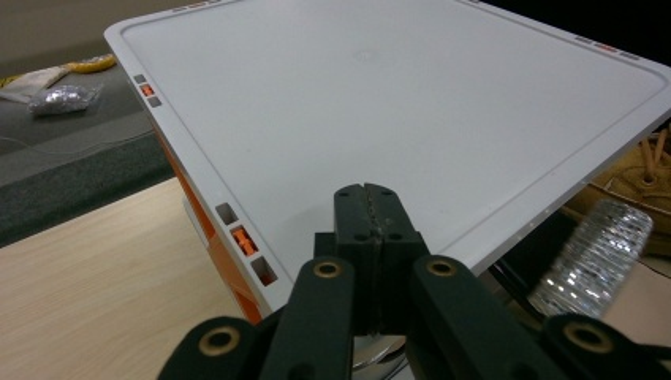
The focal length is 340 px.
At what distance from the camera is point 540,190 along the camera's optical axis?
10.8cm

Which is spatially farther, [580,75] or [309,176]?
[580,75]

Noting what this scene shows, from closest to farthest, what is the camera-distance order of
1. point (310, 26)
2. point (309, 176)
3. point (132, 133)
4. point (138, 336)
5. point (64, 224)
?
point (309, 176) < point (310, 26) < point (138, 336) < point (64, 224) < point (132, 133)

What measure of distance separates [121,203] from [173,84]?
8.88 inches

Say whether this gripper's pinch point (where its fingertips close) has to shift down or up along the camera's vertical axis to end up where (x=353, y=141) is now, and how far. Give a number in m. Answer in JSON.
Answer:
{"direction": "up", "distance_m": 0.028}

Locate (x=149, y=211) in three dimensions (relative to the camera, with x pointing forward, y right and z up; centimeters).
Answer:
(33.8, -18.4, -2.1)

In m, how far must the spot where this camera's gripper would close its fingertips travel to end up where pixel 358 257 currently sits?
0.039

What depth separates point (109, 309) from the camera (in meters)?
0.270

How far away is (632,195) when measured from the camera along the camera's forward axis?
270 mm

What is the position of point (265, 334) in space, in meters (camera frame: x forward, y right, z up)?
(0.061, -0.013, -0.026)

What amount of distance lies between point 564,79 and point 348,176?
0.468 ft

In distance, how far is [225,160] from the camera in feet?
0.450

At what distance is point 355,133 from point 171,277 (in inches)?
8.84

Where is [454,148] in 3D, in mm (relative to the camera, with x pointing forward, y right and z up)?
(145, 51, 18)

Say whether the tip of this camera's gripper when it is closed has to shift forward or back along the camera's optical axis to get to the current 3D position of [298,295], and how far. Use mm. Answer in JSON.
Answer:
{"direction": "back", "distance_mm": 51}

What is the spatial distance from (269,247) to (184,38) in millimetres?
173

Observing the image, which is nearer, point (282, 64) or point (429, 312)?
point (429, 312)

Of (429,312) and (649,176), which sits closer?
(429,312)

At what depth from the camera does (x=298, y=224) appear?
0.100m

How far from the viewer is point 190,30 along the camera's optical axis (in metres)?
0.221

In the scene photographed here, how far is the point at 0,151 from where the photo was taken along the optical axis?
1.361 m

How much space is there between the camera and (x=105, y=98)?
1.621 meters

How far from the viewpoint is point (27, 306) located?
27.1 centimetres

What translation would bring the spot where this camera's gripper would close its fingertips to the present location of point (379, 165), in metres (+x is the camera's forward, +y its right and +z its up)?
(0.024, 0.008, 0.017)

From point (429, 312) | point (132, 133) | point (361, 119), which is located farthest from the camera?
point (132, 133)

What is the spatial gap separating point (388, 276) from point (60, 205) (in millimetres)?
1452

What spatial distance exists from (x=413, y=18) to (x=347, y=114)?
0.124 m
